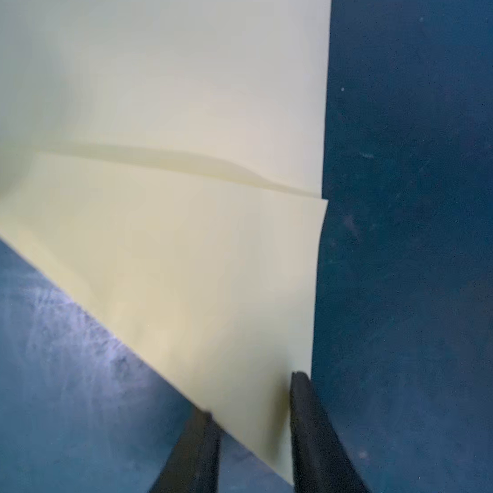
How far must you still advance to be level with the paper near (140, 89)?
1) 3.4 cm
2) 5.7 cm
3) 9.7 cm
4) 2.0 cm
1)
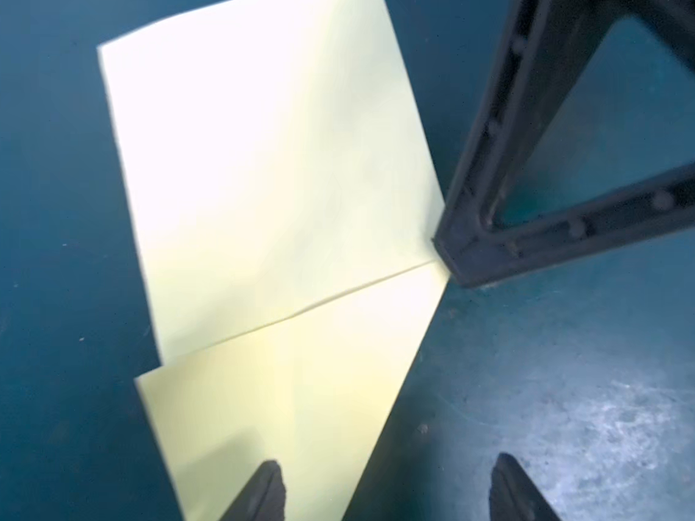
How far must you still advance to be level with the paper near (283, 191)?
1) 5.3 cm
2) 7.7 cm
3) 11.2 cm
2)
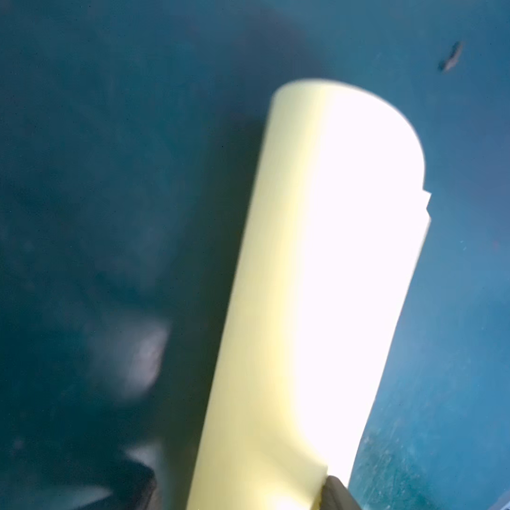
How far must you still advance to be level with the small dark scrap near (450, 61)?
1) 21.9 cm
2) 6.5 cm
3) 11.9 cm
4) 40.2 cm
2)
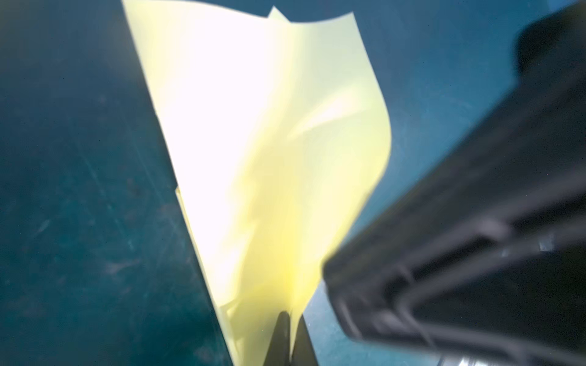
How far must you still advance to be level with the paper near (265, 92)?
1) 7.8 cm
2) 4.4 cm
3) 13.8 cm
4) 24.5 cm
2)
